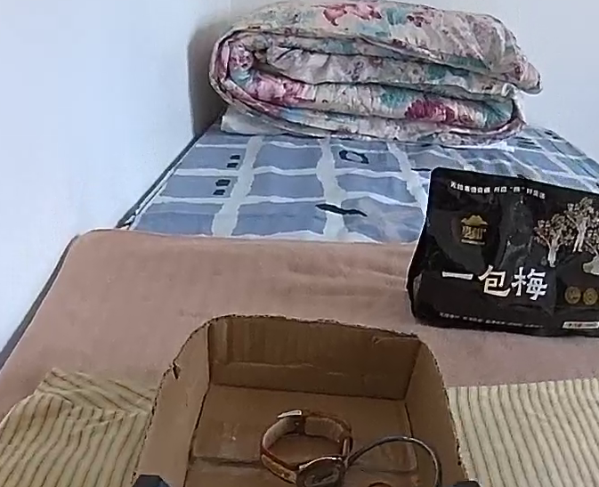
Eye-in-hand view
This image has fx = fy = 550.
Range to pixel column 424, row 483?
32.2 cm

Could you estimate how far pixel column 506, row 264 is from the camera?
49.9 cm

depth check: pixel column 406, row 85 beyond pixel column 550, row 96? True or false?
false

